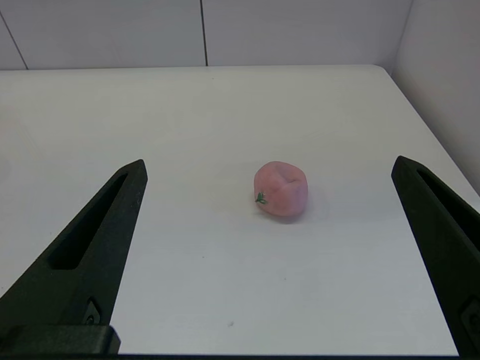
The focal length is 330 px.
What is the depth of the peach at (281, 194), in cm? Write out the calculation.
True size ≈ 6.5 cm
Edge pixels: (281, 161), (281, 217)
Apparent size = 217 - 161 = 56 px
Depth = focal length · true size / apparent size = 330 · 6.5 / 56 = 38.3 cm
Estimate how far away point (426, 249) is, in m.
0.098
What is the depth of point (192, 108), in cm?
54.4
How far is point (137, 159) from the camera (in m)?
0.456
